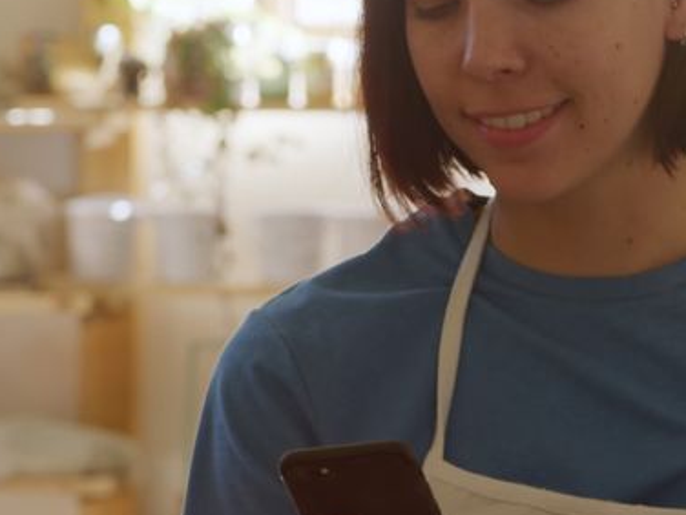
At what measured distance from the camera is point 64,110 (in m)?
4.14

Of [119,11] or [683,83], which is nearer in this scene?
[683,83]

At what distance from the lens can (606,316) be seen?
1.19 metres

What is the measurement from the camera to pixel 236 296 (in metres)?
4.36

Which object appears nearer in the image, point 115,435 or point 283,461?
point 283,461

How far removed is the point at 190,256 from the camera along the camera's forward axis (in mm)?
4174

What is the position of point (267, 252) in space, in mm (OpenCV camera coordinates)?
(-142, -9, 4101)

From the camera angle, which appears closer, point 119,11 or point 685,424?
point 685,424

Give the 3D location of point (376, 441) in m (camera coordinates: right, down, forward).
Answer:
(0.02, 0.10, 1.13)

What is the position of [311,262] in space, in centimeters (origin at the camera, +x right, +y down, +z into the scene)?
(-6, 1, 409)

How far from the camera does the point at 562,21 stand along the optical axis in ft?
3.59

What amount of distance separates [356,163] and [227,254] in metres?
0.36

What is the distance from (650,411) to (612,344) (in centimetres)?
4

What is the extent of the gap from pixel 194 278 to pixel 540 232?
2.99 metres

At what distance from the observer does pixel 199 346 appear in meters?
4.17

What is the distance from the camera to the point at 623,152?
3.94 ft

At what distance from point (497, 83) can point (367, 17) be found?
147mm

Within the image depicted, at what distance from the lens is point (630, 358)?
1.18 meters

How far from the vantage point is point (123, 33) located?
14.3 feet

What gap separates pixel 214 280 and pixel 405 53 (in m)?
2.99

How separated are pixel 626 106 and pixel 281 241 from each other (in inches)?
117
